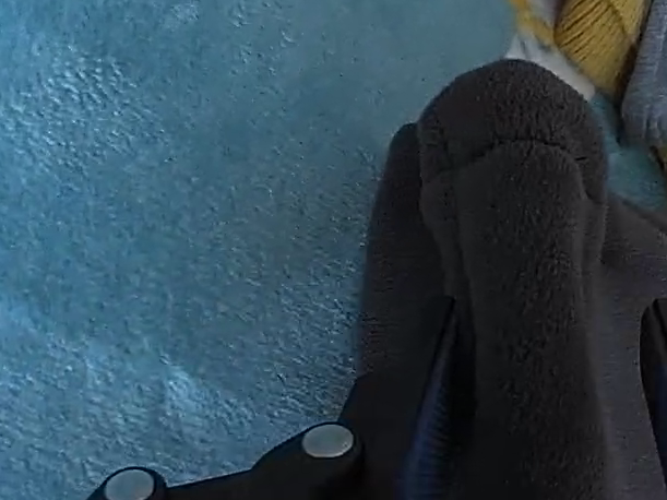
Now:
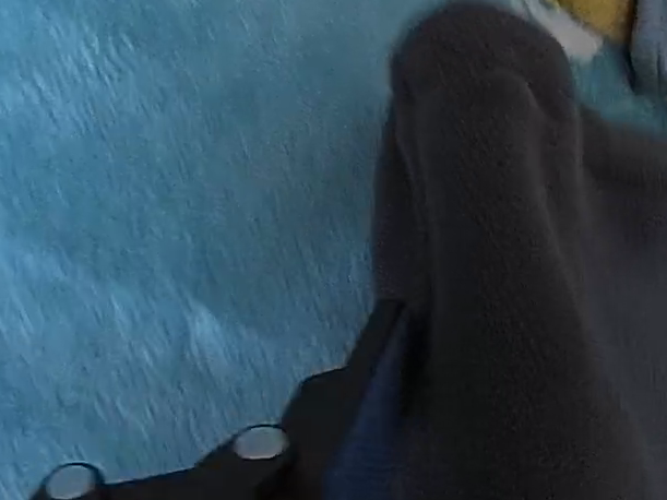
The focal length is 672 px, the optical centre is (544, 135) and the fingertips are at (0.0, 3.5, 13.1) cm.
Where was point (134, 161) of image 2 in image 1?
[114, 201]
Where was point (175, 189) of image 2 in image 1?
[156, 235]
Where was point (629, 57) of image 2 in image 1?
[619, 110]
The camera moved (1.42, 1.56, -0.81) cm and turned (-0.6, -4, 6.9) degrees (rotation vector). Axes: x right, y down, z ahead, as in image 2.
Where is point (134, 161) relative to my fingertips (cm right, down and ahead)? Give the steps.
Match in image 1: (114, 201)
Lens distortion: too large to triangulate
Depth ≈ 12.2 cm
Right of the camera ≈ -8.6 cm
Down from the camera ≈ 0.5 cm
From the fingertips = (right, down, depth) - fingertips = (-8.6, 0.5, 12.2) - (0.0, 3.5, 13.1) = (-8.6, -3.0, -0.9) cm
If I closed now, would that point be between the fingertips? no
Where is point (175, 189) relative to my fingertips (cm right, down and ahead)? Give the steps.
Match in image 1: (156, 235)
Lens distortion: too large to triangulate
Depth ≈ 12.8 cm
Right of the camera ≈ -7.9 cm
Down from the camera ≈ 1.1 cm
From the fingertips = (right, down, depth) - fingertips = (-7.9, 1.1, 12.8) - (0.0, 3.5, 13.1) = (-7.9, -2.4, -0.3) cm
If I closed now, would that point be between the fingertips? no
